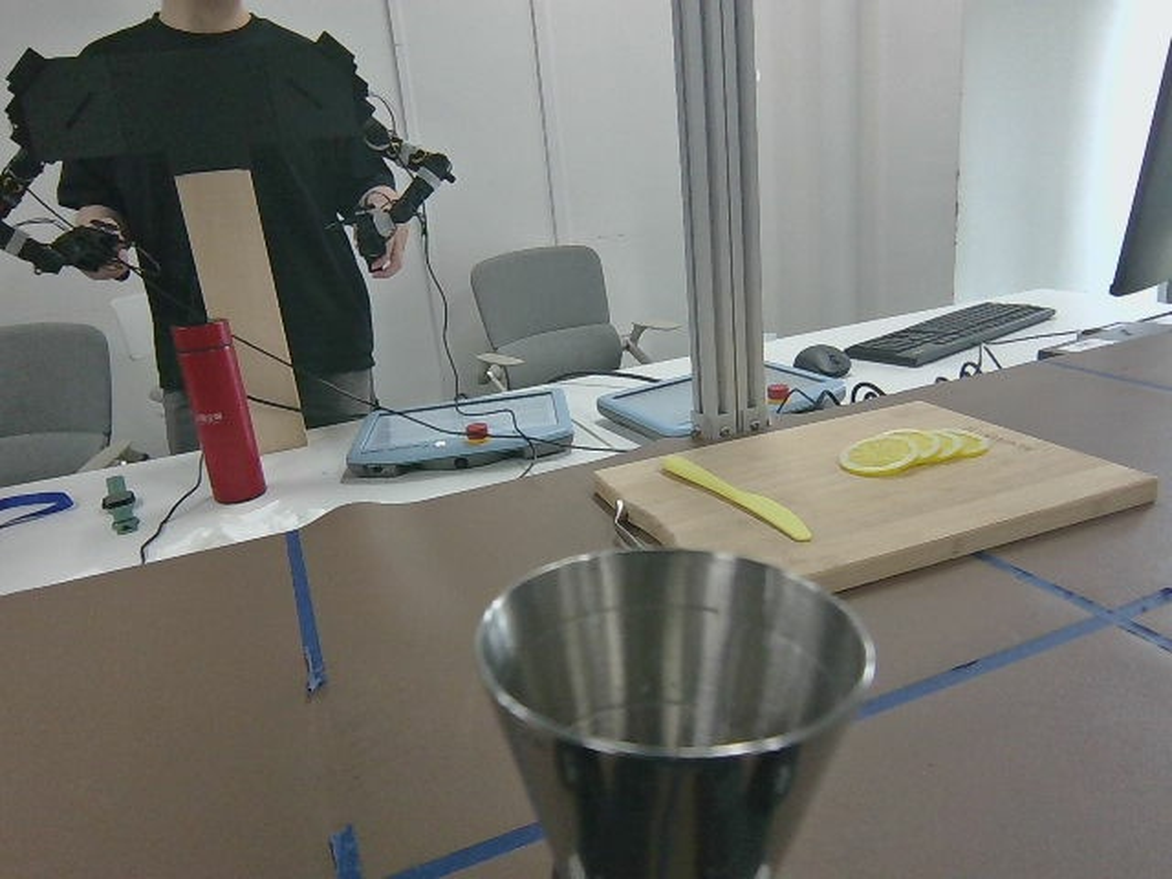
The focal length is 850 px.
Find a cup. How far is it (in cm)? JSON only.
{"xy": [649, 759], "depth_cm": 17.4}
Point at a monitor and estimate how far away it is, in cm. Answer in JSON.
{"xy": [1138, 273], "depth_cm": 106.9}
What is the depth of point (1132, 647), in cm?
42.9
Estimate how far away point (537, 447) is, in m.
1.093
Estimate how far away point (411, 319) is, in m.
2.567
